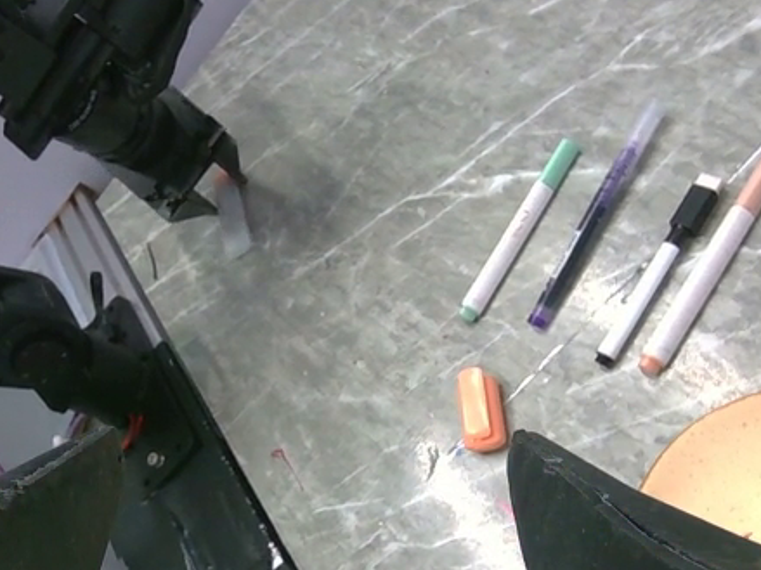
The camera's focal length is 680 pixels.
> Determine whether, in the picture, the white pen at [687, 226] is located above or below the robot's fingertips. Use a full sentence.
The white pen at [687, 226] appears above the robot's fingertips in the picture.
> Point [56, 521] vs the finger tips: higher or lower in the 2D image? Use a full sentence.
In the 2D image, point [56, 521] appears lower than the finger tips.
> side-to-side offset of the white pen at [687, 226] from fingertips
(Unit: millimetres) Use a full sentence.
To be in line with the white pen at [687, 226], the fingertips should slide 184 millimeters right.
